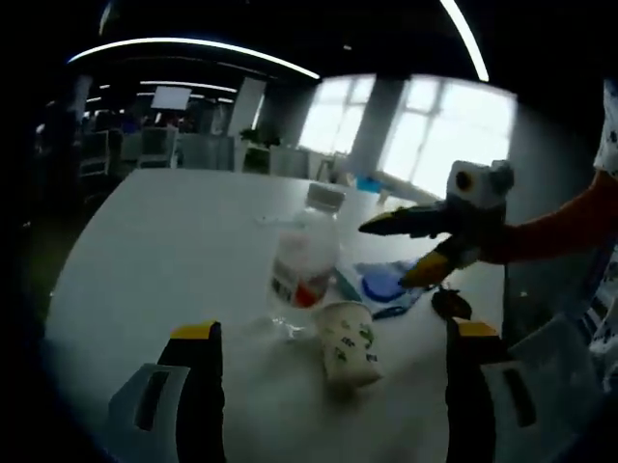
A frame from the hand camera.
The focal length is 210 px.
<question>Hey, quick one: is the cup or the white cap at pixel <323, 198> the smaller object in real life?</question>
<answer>The white cap.</answer>
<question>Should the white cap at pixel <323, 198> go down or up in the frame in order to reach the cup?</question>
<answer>Down.</answer>
